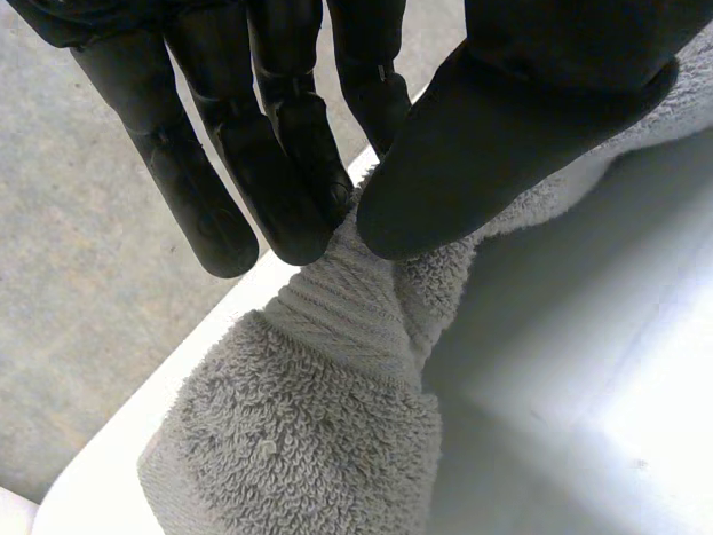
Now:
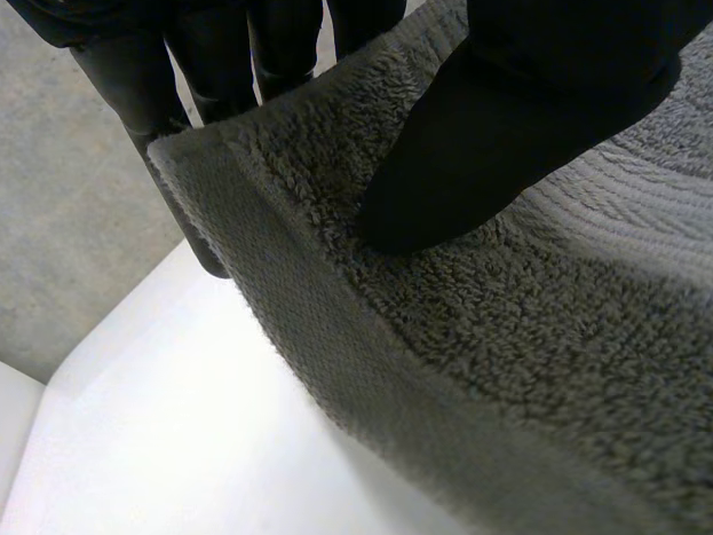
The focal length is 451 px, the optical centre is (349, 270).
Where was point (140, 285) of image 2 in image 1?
[128, 403]
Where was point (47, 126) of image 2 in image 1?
[50, 275]
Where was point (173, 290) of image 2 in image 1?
[157, 411]
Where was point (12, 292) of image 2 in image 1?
[12, 419]
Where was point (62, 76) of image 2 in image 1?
[65, 234]
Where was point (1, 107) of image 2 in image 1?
[13, 263]
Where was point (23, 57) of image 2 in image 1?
[34, 223]
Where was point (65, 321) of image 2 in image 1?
[59, 441]
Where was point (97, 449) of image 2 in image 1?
out of view
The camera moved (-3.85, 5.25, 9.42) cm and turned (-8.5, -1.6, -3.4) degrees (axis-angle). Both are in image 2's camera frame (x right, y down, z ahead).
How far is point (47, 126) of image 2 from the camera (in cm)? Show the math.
In image 1: (50, 275)
Lens distortion: small
Corrected for the turn = (50, 275) rotated by (8.5, 1.6, 3.4) degrees = (67, 191)
Parallax in y = 191 − 126 = 65 px
Pixels from centre = 191 − 270 = -79 px
Depth = (focal length × move down − pixels from centre × move ahead) / parallax = (451 × 5.25 − (-79) × 9.42) / 65 = (2367.75 − (-744.18)) / 65 = 3111.93 / 65 = 47.9 cm
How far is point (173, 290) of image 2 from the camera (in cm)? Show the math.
In image 1: (157, 411)
Lens distortion: small
Corrected for the turn = (157, 411) rotated by (8.5, 1.6, 3.4) degrees = (172, 329)
Parallax in y = 329 − 290 = 39 px
Pixels from centre = 329 − 270 = 59 px
Depth = (focal length × move down − pixels from centre × move ahead) / parallax = (451 × 5.25 − 59 × 9.42) / 39 = (2367.75 − 555.78) / 39 = 1811.97 / 39 = 46.5 cm
